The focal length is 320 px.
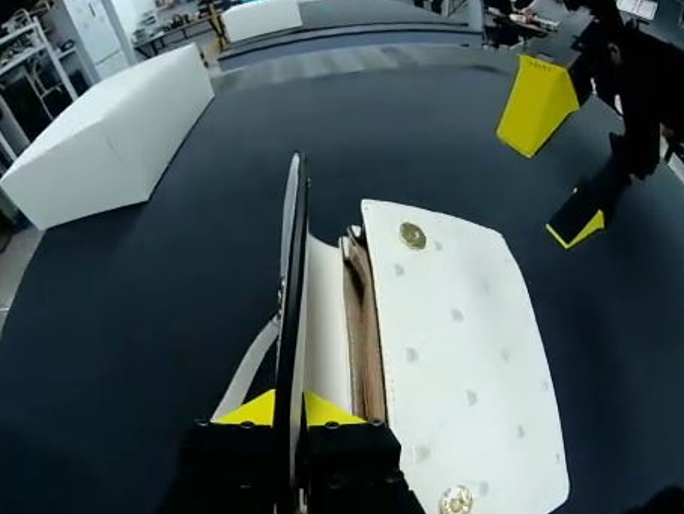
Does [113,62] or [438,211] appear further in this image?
[113,62]

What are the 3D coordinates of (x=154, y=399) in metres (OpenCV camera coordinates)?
(-0.159, 0.123, 0.220)

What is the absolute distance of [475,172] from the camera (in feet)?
1.223

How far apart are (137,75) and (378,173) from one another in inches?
19.03

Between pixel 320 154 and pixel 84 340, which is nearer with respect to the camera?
pixel 84 340

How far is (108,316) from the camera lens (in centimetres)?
27.9

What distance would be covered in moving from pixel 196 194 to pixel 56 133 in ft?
0.995

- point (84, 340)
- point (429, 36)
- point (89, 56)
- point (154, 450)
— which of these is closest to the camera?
point (154, 450)

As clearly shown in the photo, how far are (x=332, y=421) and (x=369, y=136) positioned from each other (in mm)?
420

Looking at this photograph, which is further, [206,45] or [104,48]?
[206,45]

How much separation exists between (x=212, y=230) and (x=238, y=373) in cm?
17.8

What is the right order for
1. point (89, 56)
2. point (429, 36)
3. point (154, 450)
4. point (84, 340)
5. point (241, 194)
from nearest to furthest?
point (154, 450)
point (84, 340)
point (241, 194)
point (429, 36)
point (89, 56)

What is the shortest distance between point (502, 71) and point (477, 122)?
380 millimetres

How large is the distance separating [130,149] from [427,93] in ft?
1.677

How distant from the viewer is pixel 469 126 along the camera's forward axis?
44.6 centimetres

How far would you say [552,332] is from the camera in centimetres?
23.5

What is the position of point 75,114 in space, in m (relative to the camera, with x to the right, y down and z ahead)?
(-0.456, -0.274, 0.378)

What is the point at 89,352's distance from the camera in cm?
25.0

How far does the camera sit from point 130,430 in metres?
0.200

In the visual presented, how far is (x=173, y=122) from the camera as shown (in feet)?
1.531

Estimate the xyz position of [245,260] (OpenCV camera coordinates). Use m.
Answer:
(-0.096, 0.003, 0.310)

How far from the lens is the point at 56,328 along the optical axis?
0.271 m

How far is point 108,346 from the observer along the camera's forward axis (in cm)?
25.5
